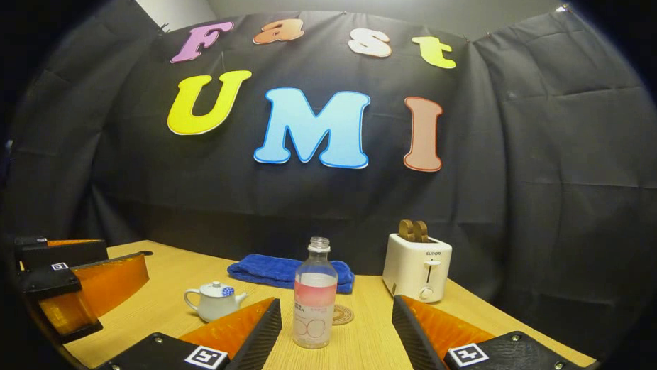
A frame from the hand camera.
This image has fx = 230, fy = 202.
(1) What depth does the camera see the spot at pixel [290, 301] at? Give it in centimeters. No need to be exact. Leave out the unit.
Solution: 43
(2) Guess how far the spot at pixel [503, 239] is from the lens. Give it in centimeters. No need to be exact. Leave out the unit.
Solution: 66
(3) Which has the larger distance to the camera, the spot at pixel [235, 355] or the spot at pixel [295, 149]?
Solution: spot at pixel [295, 149]
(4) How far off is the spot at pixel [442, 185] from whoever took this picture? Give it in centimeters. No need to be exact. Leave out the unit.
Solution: 68
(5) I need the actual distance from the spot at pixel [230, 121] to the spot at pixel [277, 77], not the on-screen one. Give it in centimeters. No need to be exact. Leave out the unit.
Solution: 24
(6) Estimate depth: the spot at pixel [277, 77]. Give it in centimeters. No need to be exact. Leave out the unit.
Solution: 72
